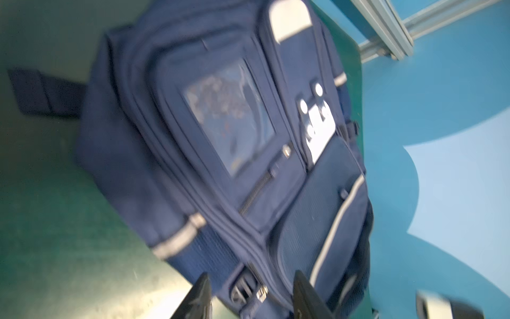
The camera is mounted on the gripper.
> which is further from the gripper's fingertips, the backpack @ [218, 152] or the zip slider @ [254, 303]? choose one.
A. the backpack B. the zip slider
B.
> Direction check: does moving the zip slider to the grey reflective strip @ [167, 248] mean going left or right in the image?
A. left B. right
A.
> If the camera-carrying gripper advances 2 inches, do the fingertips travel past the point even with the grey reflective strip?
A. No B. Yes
B.
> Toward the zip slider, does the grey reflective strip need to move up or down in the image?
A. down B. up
A.
